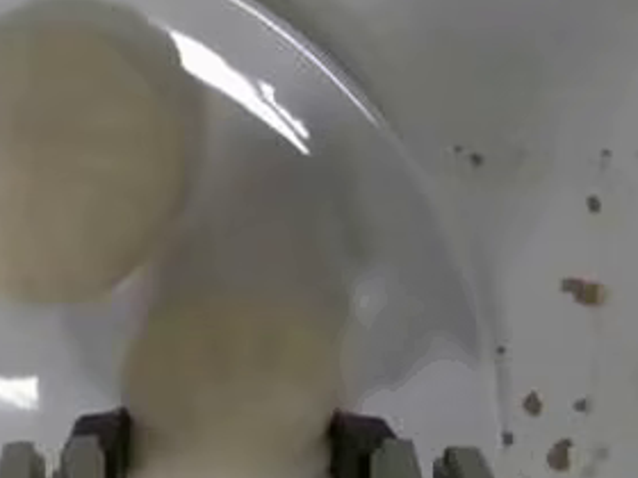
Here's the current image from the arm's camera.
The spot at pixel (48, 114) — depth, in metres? 0.189 m
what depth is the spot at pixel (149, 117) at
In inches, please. 8.0 in
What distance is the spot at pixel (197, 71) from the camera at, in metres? 0.224 m
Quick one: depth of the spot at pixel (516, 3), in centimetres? 26.7 cm
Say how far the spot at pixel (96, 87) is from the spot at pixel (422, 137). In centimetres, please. 11.2 cm
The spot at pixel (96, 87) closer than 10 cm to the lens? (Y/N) N
